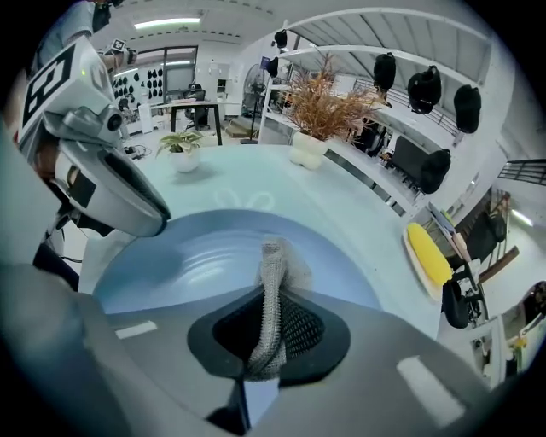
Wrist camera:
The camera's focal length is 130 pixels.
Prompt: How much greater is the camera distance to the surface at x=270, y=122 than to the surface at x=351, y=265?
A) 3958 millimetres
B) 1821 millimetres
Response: B)

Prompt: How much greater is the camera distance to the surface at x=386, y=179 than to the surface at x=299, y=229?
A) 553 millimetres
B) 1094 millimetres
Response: A)

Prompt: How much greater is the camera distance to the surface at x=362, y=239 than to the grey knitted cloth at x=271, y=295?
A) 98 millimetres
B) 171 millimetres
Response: A)

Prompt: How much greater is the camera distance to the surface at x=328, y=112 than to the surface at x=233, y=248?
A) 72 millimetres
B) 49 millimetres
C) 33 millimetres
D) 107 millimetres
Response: A)

